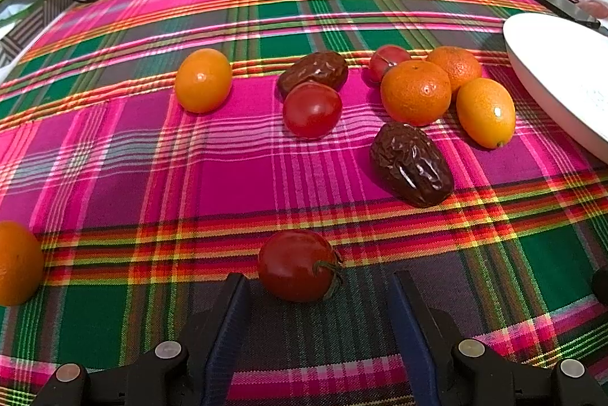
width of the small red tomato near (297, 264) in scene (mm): 28
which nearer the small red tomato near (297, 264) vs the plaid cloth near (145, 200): small red tomato
